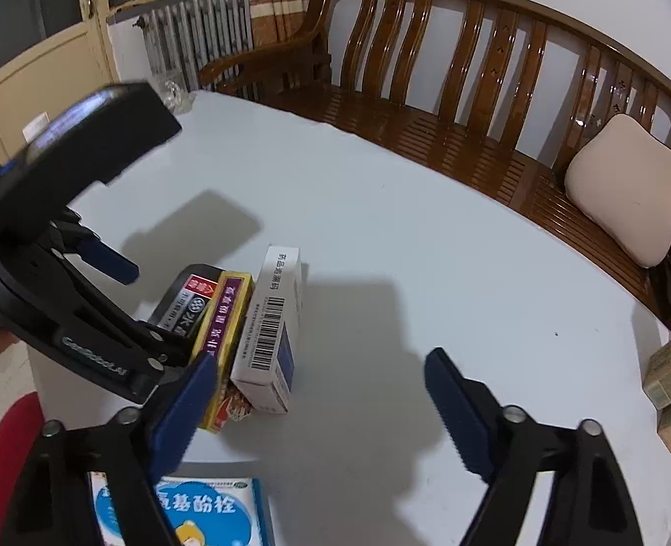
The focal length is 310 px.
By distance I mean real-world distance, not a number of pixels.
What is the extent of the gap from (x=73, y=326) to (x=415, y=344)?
0.647 feet

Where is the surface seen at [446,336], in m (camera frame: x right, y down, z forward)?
(0.080, 0.045, 0.206)

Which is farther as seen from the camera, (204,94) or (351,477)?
(204,94)

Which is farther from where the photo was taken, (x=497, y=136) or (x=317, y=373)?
(x=497, y=136)

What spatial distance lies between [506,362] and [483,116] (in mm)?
994

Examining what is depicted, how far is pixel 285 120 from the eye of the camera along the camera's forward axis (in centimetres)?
42.5

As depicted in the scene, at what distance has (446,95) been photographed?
0.93 m

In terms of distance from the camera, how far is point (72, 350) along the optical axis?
8.1 cm

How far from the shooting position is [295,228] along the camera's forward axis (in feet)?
0.90

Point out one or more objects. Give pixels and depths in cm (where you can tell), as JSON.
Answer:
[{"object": "wooden bench", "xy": [471, 120], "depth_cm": 90.4}, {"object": "beige cushion", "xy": [625, 189]}, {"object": "white box", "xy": [273, 323], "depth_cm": 14.5}, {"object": "red seat", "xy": [6, 457]}]

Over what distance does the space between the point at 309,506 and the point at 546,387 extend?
18.3 centimetres

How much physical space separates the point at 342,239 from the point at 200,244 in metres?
0.13

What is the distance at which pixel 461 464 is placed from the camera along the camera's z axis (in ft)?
0.49

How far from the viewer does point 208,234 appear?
10.55 inches

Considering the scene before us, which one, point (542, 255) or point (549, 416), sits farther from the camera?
point (542, 255)

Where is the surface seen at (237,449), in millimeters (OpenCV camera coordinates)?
(-58, 106, 155)

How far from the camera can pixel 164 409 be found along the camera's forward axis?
0.07m

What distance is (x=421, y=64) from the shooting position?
97.1 centimetres
